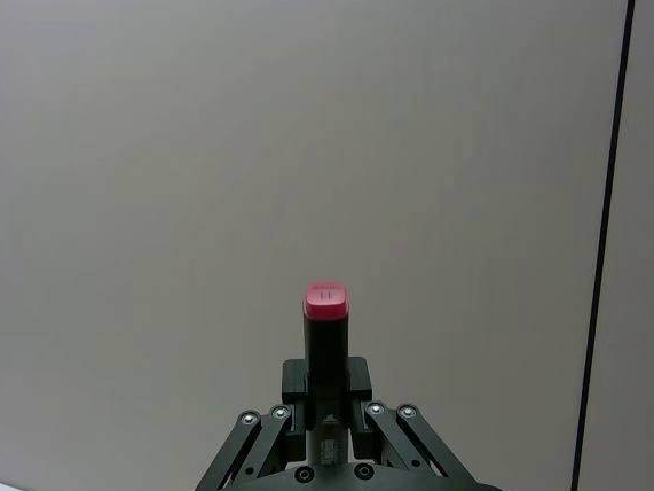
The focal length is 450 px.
Q: Estimate, in the real 3D scene, the distance from the surface at 338,165 to the surface at 6,403. (Unit: millimetres) Number only.
A: 436
Q: I need to know which is nearer the camera, the surface at 6,403 or the surface at 383,185.
A: surface at 383,185
Q: depth from camera for the surface at 292,133
(Unit: millimetres) Number only.
A: 361
Q: Compute the norm of the vector from the surface at 383,185 to the surface at 135,111. (Unit: millimetres) Number only.
A: 232
Q: Determine whether the surface at 338,165 is positioned farther from the camera than the surface at 192,482. Answer yes or no.
A: No.
Q: how far away is the surface at 290,138 from the camera in this shot
(Unit: millimetres) Number only.
A: 362
